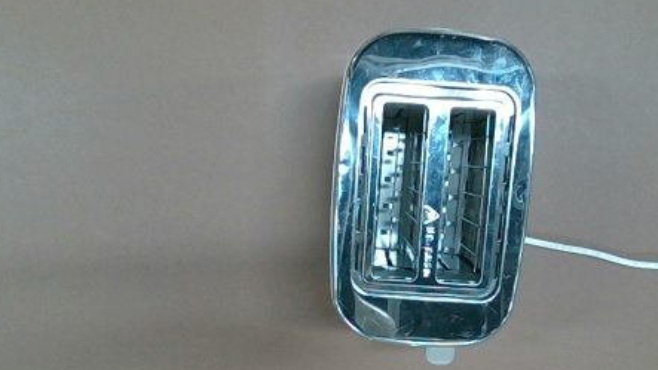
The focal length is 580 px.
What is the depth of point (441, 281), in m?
0.467
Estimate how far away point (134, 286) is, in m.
0.643
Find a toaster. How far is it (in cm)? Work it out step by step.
Location: (435, 113)
Endpoints: (419, 345), (443, 30)
Apparent span = sqrt((443 - 419)**2 + (345 - 30)**2) = 316 px
Physical span ~ 24.8 cm
Distance from the camera = focal length * physical span / apparent span = 580 * 24.8 / 316 = 45.5 cm
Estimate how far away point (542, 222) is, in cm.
63.5
